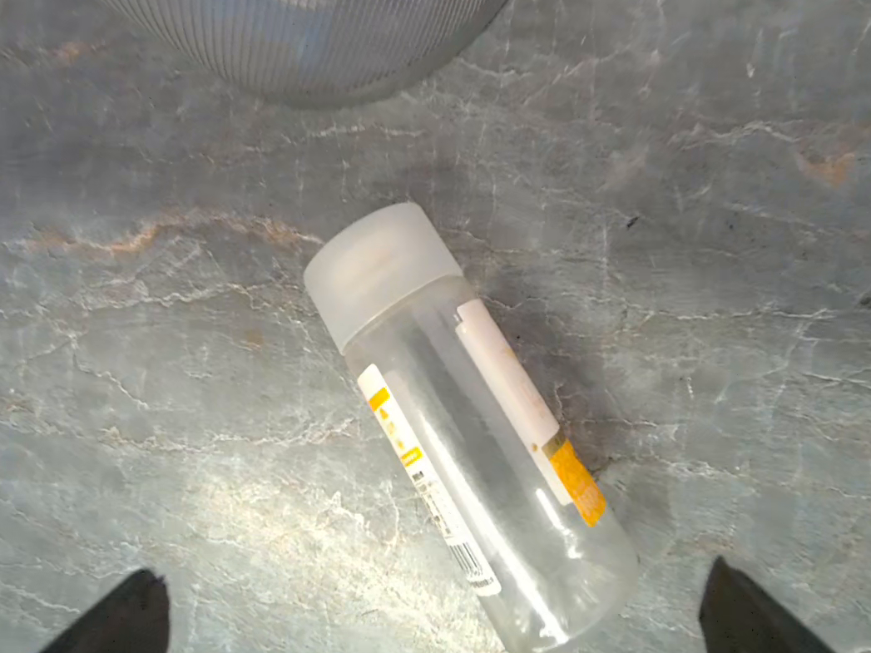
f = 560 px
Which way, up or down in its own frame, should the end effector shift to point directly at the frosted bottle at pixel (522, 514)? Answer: down
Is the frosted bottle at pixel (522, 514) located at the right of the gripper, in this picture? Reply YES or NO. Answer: YES
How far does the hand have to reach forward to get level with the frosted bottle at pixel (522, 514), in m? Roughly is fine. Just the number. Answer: 0.07
